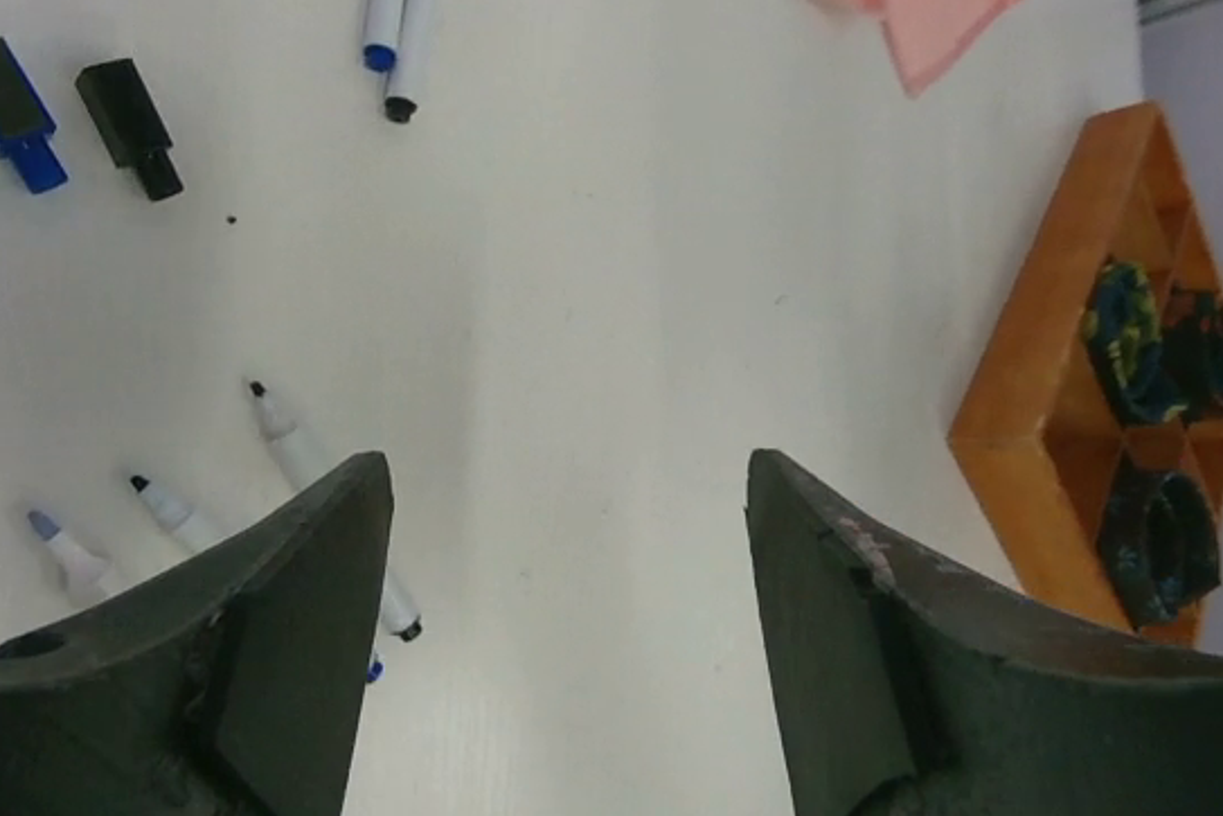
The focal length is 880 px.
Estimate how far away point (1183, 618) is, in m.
0.573
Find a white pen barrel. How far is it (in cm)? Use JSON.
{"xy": [408, 80], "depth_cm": 26.5}
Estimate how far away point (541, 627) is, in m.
0.289
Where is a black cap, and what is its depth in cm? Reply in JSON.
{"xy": [111, 86], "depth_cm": 20.7}
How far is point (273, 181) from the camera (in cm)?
24.2
